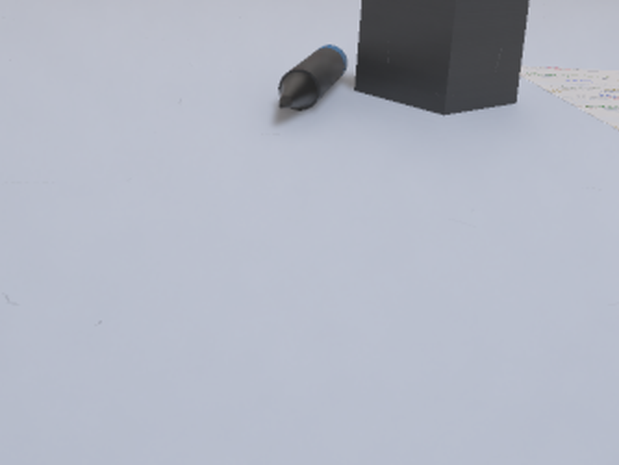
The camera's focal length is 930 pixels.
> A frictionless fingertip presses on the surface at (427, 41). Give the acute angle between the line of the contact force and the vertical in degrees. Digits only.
90
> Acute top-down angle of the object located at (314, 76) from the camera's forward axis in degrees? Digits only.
10
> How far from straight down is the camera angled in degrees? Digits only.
70
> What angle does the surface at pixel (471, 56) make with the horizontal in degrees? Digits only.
90
